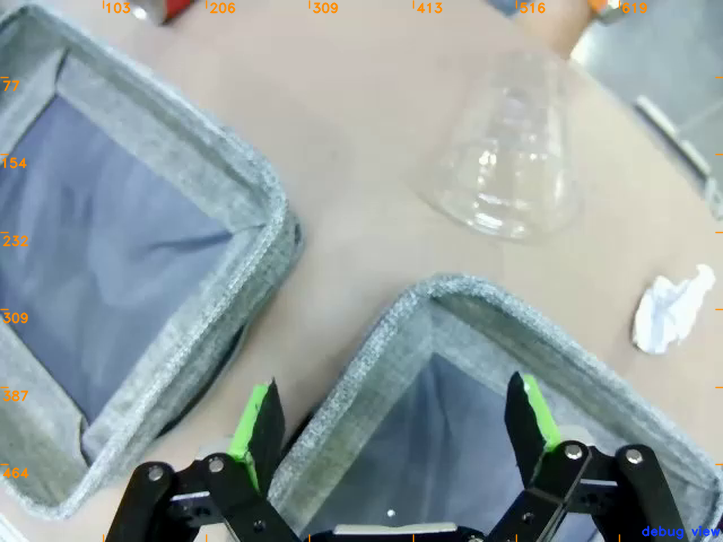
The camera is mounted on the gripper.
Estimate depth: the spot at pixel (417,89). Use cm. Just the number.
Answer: 27.6
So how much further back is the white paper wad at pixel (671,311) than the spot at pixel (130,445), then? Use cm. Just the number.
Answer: 7.4
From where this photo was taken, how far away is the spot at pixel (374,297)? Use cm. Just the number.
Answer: 25.5
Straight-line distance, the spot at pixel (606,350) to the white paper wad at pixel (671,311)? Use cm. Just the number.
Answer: 5.9
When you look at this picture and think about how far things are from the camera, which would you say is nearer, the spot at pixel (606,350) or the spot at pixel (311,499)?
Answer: spot at pixel (311,499)
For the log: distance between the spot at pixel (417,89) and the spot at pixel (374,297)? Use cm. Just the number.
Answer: 15.3
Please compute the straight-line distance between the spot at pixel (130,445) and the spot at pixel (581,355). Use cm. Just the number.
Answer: 21.4
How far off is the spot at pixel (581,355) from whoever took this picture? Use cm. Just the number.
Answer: 16.9
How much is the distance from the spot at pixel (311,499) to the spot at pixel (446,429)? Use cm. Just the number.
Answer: 9.3
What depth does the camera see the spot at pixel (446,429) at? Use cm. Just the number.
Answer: 24.1
